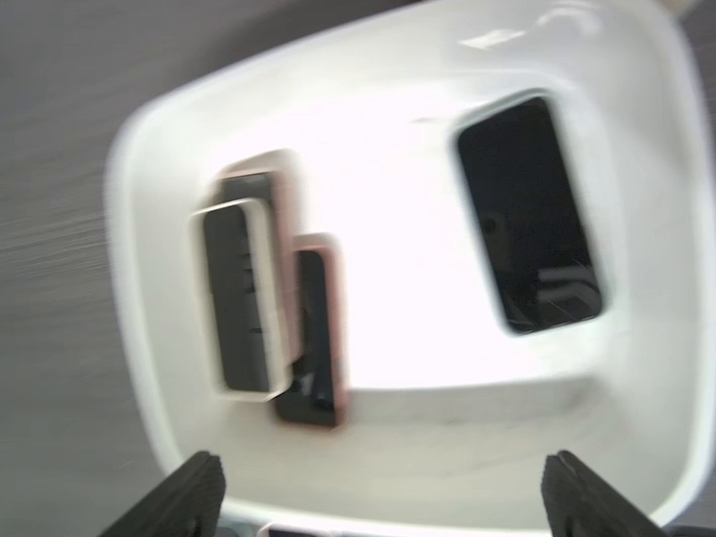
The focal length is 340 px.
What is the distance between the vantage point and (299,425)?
0.999 ft

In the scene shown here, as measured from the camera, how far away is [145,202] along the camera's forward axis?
10.59 inches

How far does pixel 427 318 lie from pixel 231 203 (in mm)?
177

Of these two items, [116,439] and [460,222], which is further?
[116,439]

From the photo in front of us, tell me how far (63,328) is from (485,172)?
489 mm

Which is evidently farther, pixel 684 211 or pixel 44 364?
pixel 44 364

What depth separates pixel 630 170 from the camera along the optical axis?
0.619ft

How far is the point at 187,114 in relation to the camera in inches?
9.97

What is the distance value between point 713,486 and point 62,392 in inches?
25.18

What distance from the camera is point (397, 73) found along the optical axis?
0.231 metres

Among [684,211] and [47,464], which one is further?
[47,464]

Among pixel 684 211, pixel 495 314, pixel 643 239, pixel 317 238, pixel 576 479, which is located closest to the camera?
pixel 576 479

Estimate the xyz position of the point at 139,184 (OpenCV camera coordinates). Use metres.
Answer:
(-0.151, -0.055, 0.260)

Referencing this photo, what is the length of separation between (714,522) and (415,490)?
0.680 feet

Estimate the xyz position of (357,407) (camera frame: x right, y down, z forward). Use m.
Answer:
(0.001, 0.113, 0.303)

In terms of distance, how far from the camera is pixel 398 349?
11.05 inches

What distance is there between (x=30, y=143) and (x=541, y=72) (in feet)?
1.703

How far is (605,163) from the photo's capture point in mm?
206

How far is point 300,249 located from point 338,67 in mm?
129

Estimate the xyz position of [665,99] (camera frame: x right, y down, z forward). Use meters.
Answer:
(0.148, -0.076, 0.149)

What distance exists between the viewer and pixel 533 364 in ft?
0.792

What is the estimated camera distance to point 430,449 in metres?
0.271

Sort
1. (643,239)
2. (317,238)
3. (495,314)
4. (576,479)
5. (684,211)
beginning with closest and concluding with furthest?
(576,479) < (684,211) < (643,239) < (495,314) < (317,238)
